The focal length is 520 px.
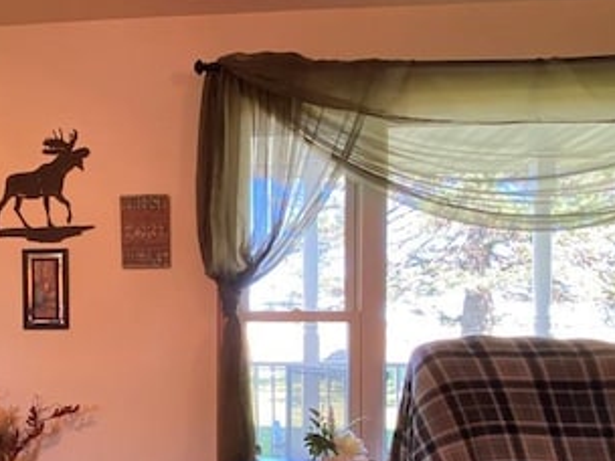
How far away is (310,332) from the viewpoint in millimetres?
2140

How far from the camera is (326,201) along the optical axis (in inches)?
85.5

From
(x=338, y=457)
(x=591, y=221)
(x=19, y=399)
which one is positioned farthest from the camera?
(x=591, y=221)

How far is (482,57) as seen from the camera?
2.37 metres

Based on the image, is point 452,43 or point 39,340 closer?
point 39,340

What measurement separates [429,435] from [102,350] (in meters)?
1.29

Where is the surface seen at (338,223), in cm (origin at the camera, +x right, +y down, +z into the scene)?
(10, -1, 223)

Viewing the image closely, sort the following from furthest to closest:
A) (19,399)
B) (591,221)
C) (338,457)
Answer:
(591,221)
(19,399)
(338,457)

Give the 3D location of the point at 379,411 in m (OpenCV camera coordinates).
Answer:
(0.28, 0.76, 2.12)

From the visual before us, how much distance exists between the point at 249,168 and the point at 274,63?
1.31ft

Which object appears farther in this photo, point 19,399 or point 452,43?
point 452,43

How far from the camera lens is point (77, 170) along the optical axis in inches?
81.5

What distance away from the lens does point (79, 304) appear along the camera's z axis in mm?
1984

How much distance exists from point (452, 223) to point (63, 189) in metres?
1.60

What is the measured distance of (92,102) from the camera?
2.13 meters

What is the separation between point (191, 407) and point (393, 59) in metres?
1.59

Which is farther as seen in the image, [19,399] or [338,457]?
[19,399]

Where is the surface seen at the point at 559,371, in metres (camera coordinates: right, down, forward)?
(0.86, 0.52, 1.98)

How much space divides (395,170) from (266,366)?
3.02 feet

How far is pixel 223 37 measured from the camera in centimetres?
224

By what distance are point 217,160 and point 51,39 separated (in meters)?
0.90

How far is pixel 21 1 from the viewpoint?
200 cm

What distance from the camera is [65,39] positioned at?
7.09 ft
